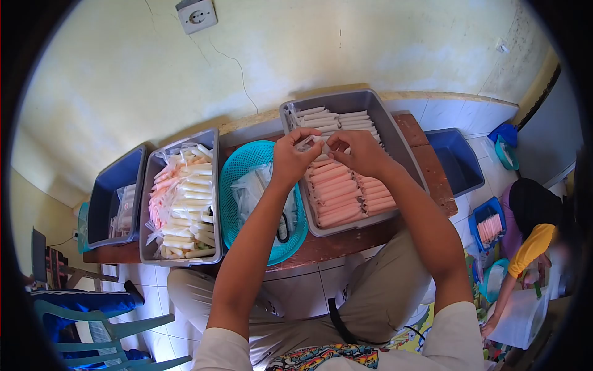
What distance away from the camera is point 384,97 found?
1.947 feet

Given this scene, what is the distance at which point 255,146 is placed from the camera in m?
0.510

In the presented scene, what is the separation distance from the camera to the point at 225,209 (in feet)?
1.520

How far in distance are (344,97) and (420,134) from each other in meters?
0.321

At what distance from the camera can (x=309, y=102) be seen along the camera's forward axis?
51.1cm

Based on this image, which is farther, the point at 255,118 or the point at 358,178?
the point at 255,118

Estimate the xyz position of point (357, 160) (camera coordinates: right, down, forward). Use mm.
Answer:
(111, -62, 345)

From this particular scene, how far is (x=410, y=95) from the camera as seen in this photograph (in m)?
0.596

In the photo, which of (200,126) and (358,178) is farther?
(200,126)

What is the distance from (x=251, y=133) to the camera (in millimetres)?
615

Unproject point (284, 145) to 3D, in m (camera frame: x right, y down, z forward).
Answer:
(-0.029, -0.091, 0.358)

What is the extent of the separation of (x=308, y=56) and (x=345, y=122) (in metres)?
0.237

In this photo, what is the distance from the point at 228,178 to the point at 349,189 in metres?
0.327

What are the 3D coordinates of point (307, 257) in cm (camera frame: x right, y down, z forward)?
(2.2, 17.1, 48.3)

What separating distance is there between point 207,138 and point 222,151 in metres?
0.131

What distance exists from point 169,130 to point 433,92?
108.2 centimetres

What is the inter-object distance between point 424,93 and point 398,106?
6.19 inches

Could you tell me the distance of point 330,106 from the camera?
21.09 inches

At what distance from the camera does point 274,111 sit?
1.982ft

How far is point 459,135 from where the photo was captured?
766 millimetres

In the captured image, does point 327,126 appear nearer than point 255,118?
Yes
